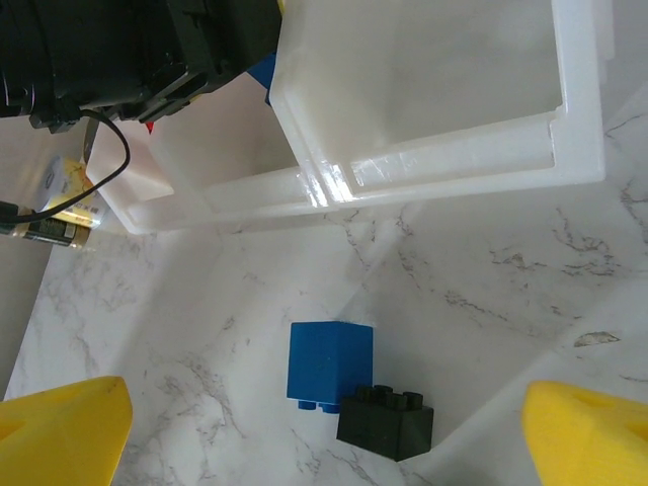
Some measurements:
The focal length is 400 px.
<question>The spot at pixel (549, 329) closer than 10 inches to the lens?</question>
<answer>Yes</answer>
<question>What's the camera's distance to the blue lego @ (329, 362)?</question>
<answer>7.5 inches</answer>
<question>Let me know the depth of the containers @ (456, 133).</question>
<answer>6.4 inches</answer>
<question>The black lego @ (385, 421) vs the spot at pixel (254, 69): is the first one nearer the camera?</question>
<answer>Yes</answer>
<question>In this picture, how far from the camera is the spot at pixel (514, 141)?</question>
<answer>5.9 inches</answer>
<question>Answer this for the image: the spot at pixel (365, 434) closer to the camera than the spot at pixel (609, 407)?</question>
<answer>No</answer>
